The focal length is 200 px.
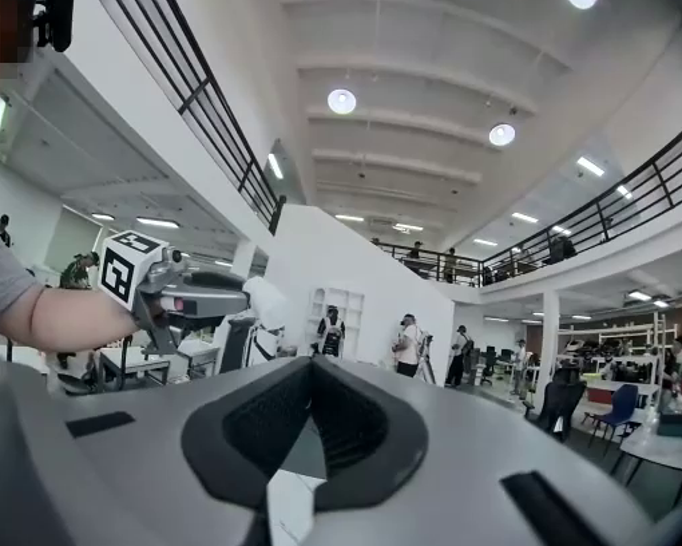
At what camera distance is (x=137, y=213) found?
292.3 centimetres

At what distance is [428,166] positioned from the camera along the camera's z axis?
5.443 m

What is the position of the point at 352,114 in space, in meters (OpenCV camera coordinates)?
(0.390, -3.959, 4.269)

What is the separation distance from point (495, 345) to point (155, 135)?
1007.1cm

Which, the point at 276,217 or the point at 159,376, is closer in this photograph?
the point at 159,376

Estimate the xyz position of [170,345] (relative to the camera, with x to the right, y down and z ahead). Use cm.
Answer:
(-21.7, 10.0, 20.2)

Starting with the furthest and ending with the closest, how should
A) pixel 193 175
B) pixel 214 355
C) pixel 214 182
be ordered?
pixel 214 355, pixel 214 182, pixel 193 175

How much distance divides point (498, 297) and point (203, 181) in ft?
20.618

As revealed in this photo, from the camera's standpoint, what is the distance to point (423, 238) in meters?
8.624

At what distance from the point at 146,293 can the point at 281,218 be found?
14.101 feet

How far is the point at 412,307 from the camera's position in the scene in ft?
12.484

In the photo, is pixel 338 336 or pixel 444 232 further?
pixel 444 232

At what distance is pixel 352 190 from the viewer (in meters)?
7.039

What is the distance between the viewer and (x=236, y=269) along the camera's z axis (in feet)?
9.773

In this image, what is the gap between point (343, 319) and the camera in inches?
144.22

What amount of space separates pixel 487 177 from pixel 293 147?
5667 mm

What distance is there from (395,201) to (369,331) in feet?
17.571

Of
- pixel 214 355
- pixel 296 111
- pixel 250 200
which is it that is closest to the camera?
pixel 214 355

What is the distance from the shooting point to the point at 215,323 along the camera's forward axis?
25.7cm

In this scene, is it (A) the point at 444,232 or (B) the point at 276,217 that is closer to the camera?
(B) the point at 276,217

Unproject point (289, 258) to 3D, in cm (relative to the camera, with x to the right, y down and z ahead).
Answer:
(-101.9, -27.4, 392.0)

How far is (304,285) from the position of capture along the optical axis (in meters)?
3.779

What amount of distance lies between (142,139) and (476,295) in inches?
276.60
